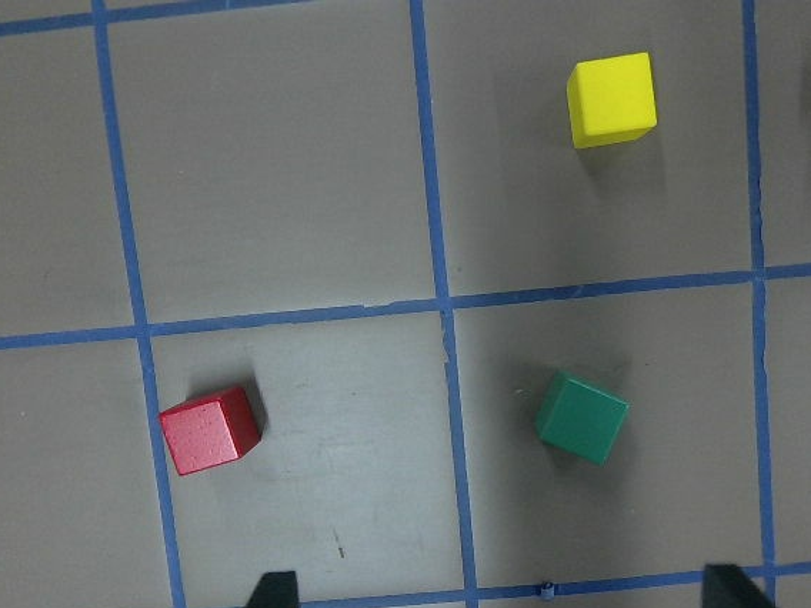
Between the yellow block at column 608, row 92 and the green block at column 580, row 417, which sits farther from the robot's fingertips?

yellow block

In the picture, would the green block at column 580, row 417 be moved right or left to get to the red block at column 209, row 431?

left

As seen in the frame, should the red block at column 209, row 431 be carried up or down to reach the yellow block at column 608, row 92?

up

